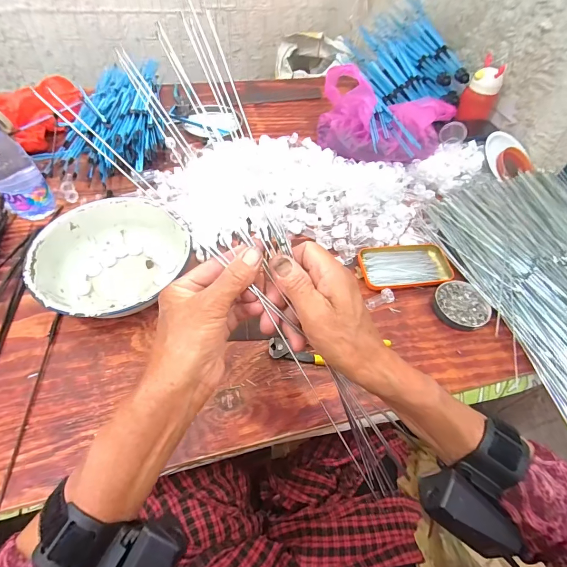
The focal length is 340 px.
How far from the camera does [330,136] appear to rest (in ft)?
2.297

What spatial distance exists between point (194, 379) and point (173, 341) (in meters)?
0.032

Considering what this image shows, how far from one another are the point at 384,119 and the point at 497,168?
25.6 cm

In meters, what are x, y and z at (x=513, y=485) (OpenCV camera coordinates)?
(0.171, 0.150, 0.255)

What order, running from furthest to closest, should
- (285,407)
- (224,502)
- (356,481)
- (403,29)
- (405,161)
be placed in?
(403,29)
(405,161)
(356,481)
(224,502)
(285,407)

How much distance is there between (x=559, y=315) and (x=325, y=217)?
1.263 feet

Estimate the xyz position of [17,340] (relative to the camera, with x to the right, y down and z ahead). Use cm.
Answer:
(-35.0, 7.5, 45.1)

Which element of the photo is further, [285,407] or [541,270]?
[541,270]

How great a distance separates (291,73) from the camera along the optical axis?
1.431 metres

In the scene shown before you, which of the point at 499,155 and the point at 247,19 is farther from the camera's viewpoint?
the point at 247,19

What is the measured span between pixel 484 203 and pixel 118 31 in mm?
1646

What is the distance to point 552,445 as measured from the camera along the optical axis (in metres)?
0.834

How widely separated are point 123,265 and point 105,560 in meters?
0.395

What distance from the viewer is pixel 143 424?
235 mm

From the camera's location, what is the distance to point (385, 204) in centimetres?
62.0

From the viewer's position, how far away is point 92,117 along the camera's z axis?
67.4cm

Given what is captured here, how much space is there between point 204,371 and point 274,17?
172.6cm

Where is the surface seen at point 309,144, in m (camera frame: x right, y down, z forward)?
(0.058, -0.304, 0.749)

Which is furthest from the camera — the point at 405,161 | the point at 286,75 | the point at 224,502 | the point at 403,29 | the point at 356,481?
the point at 286,75

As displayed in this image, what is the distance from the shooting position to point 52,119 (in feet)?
2.159

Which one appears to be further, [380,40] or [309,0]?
[309,0]

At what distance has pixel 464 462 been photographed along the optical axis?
0.266 metres

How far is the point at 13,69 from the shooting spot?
4.611 ft
